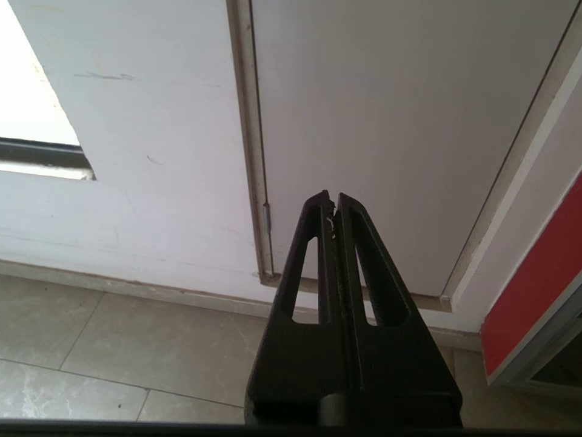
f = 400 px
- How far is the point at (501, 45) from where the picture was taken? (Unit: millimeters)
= 643
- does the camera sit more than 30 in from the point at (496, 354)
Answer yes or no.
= yes
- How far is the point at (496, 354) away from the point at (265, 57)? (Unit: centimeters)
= 90.1
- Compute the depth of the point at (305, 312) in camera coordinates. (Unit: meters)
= 1.262
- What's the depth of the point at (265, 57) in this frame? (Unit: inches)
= 29.0
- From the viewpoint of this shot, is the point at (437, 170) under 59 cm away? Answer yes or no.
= no
